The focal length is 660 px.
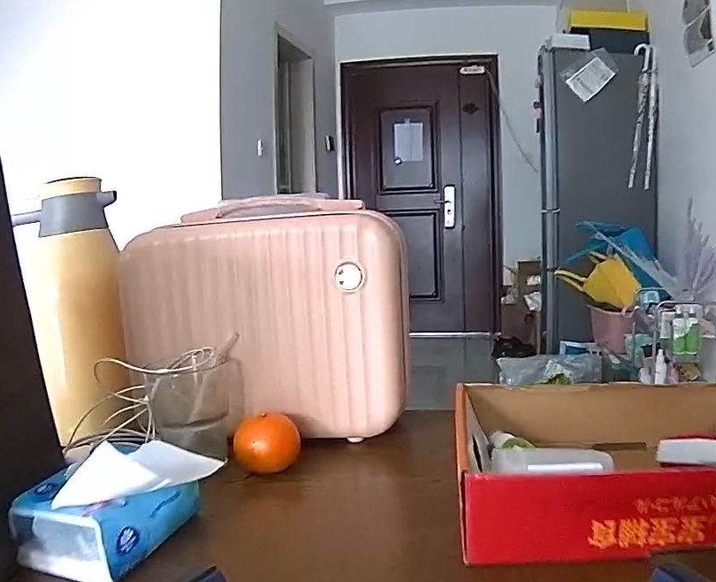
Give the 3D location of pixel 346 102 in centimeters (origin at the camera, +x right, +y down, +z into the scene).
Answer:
(-11.5, -145.8, 496.9)

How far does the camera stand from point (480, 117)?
4.779 metres

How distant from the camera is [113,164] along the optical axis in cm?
298.9

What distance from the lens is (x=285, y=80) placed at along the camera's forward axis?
4084mm

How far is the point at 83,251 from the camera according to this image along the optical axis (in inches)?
28.47

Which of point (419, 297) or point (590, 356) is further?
point (419, 297)

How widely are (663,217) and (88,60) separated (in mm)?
2857

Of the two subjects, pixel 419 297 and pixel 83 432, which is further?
pixel 419 297

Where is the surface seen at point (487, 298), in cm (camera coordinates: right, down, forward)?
(96.8, 4.8, 492.3)

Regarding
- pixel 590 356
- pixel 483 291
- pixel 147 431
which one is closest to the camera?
pixel 147 431

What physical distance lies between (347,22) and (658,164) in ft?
9.332

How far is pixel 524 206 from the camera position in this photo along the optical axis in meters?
4.779

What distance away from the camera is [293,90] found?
14.058 feet

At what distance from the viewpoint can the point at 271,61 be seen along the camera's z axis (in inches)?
140.88

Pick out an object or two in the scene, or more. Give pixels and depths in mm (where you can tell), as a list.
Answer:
- pink case (276, 314): 662 mm
- tissue pack (103, 517): 417 mm
- yellow thermos (68, 296): 709 mm
- glass (196, 398)
- red cardboard box (665, 517): 394 mm

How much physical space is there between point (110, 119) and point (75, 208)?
8.222ft

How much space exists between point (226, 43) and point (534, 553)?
294.5 centimetres

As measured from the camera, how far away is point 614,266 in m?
2.677
